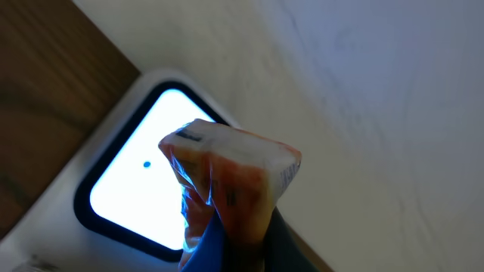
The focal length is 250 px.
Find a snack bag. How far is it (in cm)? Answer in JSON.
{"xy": [236, 167], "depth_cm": 7.4}
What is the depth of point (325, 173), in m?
0.224
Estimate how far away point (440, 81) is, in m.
0.146
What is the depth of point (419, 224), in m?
0.231
